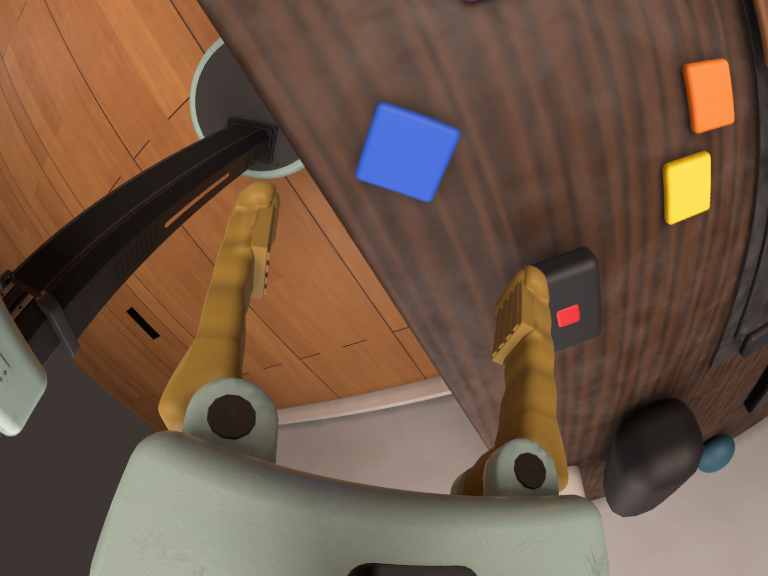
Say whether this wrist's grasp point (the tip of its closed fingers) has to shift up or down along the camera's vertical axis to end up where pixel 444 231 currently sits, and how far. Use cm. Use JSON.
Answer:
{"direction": "up", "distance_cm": 3.0}

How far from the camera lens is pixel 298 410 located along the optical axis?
1.855 metres

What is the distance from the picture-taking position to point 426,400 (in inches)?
62.18

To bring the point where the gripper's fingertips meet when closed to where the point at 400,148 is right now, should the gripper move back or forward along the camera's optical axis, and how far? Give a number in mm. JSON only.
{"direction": "forward", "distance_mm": 72}

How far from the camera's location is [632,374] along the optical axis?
1.186ft

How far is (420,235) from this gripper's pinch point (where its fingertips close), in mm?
132

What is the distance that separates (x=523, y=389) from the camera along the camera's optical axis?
3.43 inches

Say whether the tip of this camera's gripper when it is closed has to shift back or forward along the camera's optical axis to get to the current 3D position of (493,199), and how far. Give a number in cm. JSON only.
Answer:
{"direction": "forward", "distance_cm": 10.1}

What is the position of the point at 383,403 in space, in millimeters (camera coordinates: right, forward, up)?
(-3, 1607, -592)

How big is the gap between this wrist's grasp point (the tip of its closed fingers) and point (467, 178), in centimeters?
12.7

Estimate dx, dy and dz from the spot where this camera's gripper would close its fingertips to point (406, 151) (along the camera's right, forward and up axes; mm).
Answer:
(10, 73, 77)

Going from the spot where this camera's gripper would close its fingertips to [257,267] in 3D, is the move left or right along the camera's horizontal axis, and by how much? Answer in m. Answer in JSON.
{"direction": "left", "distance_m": 0.045}

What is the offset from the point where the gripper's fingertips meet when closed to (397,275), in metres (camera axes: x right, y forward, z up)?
(0.006, 0.154, -0.005)

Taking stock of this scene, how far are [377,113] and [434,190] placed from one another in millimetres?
68

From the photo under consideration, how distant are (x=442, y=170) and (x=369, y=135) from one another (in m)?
0.056

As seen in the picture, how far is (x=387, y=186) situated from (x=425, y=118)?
5.6cm

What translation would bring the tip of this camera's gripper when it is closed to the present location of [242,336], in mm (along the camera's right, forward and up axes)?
(-41, -59, -28)

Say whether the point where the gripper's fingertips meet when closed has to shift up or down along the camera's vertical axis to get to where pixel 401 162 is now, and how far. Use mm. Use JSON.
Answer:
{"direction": "up", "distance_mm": 71}

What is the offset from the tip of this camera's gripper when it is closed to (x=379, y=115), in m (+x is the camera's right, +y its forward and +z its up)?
(-0.009, 0.059, 0.097)

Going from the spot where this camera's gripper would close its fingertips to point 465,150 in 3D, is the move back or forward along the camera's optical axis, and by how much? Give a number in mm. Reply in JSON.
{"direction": "forward", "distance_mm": 80}
